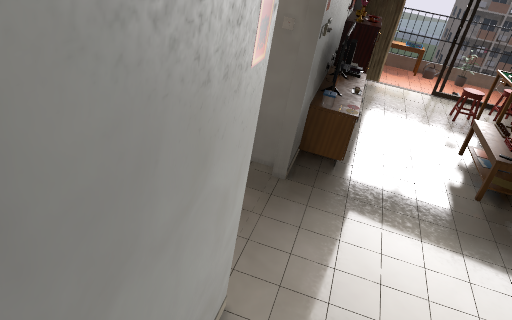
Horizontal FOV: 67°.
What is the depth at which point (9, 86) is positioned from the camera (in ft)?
1.255

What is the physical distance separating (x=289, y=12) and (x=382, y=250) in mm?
1875

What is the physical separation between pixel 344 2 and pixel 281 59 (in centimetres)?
156.5

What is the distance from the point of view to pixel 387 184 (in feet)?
11.717

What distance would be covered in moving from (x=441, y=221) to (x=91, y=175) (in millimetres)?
3208

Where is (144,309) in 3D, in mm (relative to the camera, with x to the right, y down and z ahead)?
(-271, 363, 931)

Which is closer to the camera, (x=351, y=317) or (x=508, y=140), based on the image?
(x=351, y=317)

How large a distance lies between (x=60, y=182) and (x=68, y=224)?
76 mm

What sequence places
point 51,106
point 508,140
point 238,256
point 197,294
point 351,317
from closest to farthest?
1. point 51,106
2. point 197,294
3. point 351,317
4. point 238,256
5. point 508,140

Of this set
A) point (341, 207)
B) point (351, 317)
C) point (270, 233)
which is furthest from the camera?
point (341, 207)

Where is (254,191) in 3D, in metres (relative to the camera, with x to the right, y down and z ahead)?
(-0.012, 0.256, 3.120)

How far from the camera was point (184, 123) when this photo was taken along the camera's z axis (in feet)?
2.753

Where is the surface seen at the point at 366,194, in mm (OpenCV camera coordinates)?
(968, 302, 3359)

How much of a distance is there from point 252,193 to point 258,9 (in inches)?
82.18

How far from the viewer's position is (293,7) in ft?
9.353

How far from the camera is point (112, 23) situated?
0.508m

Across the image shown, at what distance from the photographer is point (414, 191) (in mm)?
3541

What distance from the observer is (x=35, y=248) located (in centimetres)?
48.9

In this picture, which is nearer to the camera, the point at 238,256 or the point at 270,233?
the point at 238,256

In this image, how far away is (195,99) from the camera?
2.823ft

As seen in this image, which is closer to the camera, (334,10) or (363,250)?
(363,250)

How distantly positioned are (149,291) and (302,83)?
2.279m

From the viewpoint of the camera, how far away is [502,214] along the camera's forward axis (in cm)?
344.0
